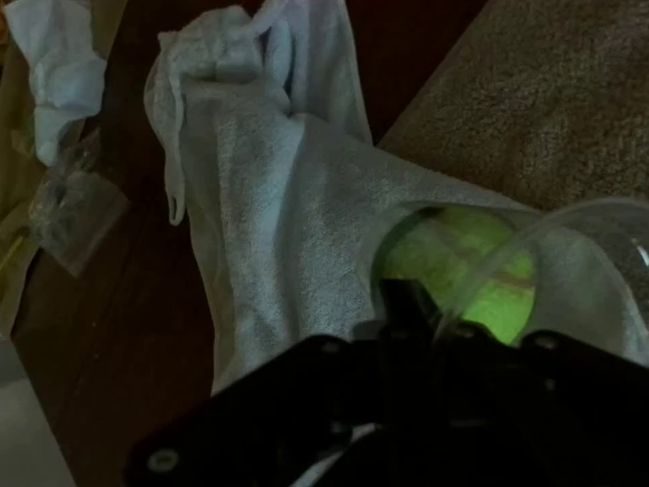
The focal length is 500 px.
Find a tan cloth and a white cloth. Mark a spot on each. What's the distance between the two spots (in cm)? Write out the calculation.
Tan cloth: at (574, 107), depth ≈ 25.8 cm
White cloth: at (49, 22), depth ≈ 55.2 cm
Difference in the image plane ≈ 46.6 cm
Depth difference = 55.2 - 25.8 = 29.4 cm
Distance = √(difference in the image plane² + depth difference²) = √(46.6² + 29.4²) = 55.1 cm
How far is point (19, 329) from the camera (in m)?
0.801
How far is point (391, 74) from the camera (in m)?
0.330
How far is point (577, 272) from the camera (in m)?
0.252
